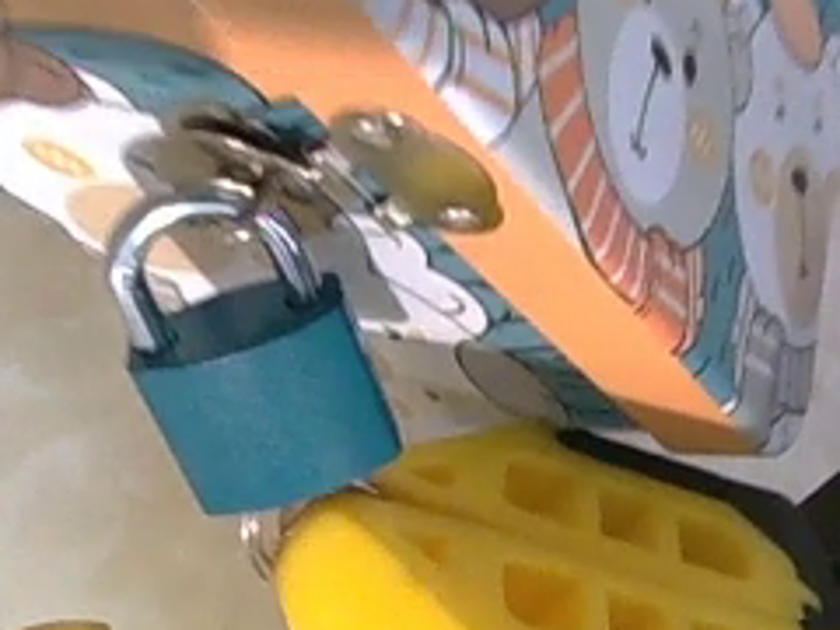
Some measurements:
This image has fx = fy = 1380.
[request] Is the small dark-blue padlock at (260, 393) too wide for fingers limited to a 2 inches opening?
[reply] Nope.
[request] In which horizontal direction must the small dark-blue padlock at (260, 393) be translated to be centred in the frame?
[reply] Right.
